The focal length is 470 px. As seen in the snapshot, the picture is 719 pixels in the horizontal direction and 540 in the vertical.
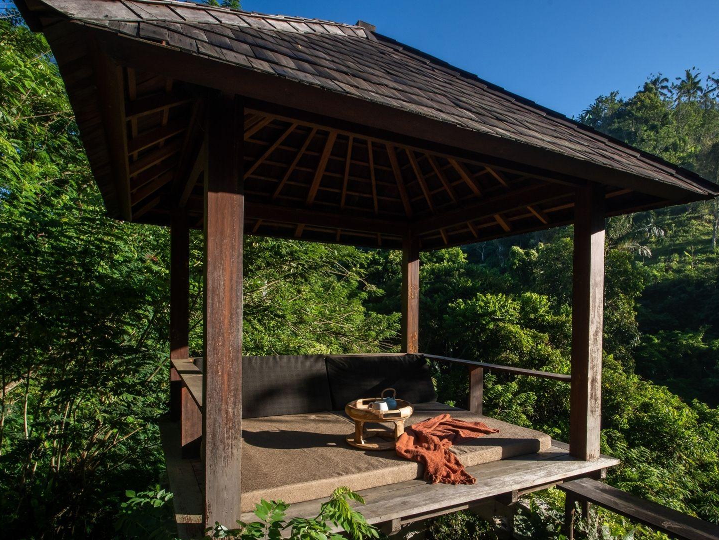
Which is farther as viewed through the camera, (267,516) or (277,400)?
(277,400)

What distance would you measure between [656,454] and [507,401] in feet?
11.2

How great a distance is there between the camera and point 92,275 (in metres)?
4.82

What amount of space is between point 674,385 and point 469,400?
1606 centimetres

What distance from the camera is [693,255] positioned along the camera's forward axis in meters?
25.6

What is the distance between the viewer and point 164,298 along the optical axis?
19.4 feet

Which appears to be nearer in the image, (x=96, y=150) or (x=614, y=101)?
(x=96, y=150)

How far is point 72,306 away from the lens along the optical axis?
15.2ft

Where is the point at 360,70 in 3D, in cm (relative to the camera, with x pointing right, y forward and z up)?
(1, 262, 110)

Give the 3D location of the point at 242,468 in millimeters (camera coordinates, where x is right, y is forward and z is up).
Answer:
(-694, 2943, -1197)

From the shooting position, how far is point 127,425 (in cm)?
510

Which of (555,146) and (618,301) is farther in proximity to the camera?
(618,301)

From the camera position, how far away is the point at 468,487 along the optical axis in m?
2.81

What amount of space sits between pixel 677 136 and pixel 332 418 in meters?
39.8

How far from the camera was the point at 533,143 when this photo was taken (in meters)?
2.58

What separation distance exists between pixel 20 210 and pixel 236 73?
3968 millimetres

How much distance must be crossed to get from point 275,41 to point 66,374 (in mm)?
4118

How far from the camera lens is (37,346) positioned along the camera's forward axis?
4681 millimetres

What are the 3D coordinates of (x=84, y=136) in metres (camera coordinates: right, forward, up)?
(-1.42, 2.61, 0.69)

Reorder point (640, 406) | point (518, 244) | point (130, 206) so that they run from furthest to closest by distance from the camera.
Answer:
point (518, 244), point (640, 406), point (130, 206)

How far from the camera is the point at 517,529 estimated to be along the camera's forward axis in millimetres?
3882

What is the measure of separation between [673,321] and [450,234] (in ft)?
64.4

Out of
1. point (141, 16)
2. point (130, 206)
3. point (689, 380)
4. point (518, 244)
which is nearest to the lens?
point (141, 16)
